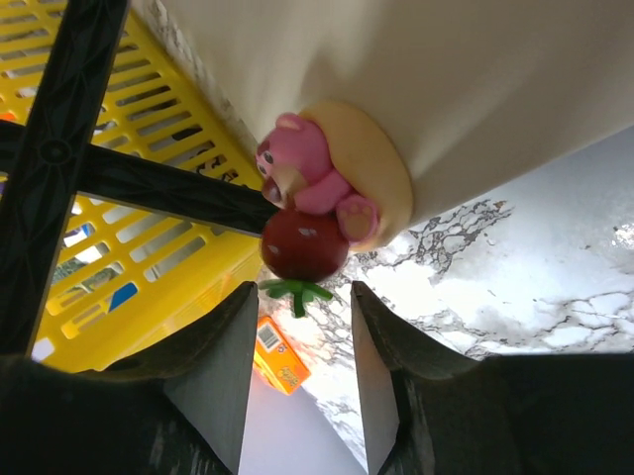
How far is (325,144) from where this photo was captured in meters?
0.131

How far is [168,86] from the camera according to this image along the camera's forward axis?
0.291m

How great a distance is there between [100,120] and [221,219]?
12.0 cm

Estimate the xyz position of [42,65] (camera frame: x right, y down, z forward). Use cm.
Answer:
(-19.0, -11.9, 26.4)

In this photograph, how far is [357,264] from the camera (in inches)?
10.44

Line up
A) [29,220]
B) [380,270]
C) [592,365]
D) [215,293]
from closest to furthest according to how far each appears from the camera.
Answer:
[592,365], [29,220], [380,270], [215,293]

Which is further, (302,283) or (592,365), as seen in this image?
(302,283)

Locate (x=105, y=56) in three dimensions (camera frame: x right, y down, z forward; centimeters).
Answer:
(-11.5, -9.8, 20.7)

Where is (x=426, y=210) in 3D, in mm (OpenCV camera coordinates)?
(39, -11, 142)

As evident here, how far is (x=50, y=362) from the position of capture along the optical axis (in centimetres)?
19.5

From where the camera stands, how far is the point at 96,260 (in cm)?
22.2

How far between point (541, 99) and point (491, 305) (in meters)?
0.118

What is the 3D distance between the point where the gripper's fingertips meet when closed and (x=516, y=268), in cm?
9.0

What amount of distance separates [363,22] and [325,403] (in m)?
0.561

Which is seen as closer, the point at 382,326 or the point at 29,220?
the point at 382,326

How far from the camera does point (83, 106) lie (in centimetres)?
19.6

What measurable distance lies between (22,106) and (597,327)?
1.098 ft

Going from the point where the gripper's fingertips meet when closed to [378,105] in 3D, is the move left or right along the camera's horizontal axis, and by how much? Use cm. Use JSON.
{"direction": "right", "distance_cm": 2.6}

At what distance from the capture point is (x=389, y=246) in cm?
22.4

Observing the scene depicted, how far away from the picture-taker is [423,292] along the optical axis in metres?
0.224

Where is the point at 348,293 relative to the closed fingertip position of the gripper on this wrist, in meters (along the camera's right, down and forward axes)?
(0.028, 0.022, 0.153)

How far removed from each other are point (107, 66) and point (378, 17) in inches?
6.40

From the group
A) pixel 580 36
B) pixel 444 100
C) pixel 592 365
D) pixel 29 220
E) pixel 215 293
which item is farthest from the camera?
pixel 215 293

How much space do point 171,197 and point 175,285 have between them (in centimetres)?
5.7

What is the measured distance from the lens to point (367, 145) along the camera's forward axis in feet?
0.430

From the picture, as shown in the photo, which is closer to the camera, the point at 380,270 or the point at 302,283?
the point at 302,283

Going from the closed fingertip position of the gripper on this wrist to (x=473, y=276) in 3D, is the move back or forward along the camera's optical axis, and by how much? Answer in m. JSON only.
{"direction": "forward", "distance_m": 0.036}
